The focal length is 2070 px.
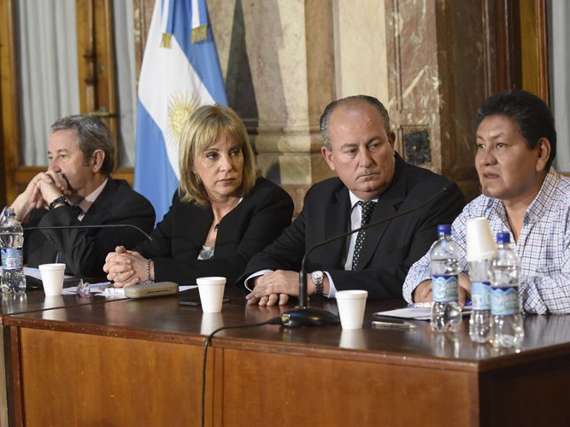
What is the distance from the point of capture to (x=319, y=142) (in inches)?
419

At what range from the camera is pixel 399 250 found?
674 centimetres

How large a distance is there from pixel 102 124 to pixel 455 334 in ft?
15.5

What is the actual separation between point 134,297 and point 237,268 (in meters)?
0.82

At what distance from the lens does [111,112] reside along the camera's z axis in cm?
1377

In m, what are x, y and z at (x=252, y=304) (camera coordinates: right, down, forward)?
(-0.10, 0.28, 6.31)

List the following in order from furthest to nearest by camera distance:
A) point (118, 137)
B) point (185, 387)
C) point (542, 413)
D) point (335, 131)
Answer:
1. point (118, 137)
2. point (335, 131)
3. point (185, 387)
4. point (542, 413)

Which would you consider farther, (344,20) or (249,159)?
(344,20)

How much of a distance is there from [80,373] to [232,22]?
5528 millimetres

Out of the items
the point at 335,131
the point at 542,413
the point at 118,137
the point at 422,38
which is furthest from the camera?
the point at 118,137

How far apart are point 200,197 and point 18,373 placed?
7.28 feet

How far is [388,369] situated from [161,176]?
22.7 feet

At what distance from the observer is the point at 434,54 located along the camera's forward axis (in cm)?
961

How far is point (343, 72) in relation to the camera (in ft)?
34.3

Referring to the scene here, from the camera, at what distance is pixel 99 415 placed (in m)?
5.71

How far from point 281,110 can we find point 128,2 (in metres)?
3.08

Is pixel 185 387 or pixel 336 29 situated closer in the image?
pixel 185 387

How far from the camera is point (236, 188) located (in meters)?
8.06

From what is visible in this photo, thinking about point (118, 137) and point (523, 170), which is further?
point (118, 137)

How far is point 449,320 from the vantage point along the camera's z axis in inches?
201

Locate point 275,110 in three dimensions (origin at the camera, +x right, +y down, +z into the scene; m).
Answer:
(-0.05, -0.55, 10.94)

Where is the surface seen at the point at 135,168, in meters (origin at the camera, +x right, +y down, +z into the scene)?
(-0.83, -0.25, 11.47)

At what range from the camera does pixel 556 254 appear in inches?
227
